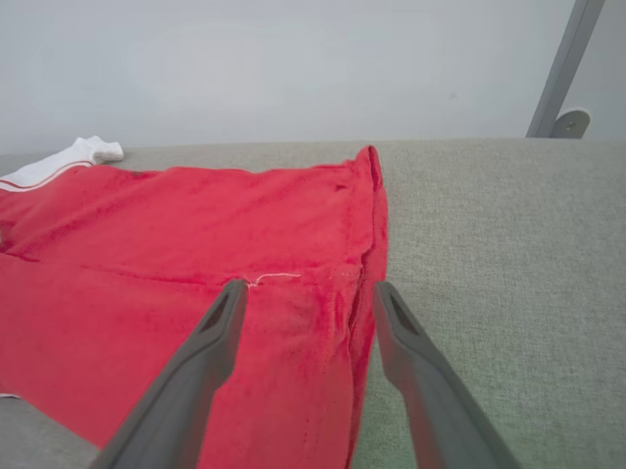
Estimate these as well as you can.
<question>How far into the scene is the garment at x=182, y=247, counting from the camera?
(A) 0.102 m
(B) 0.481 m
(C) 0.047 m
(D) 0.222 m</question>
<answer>(D)</answer>
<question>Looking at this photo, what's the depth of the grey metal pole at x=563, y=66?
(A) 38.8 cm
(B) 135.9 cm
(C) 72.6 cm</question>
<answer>(A)</answer>
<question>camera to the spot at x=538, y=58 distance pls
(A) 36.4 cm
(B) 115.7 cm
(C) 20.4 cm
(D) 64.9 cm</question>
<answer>(A)</answer>
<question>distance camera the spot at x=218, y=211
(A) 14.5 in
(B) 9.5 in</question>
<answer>(B)</answer>
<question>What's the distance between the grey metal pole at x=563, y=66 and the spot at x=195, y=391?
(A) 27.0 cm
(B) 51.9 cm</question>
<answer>(B)</answer>
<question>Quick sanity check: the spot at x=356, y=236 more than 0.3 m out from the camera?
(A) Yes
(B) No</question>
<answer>(B)</answer>
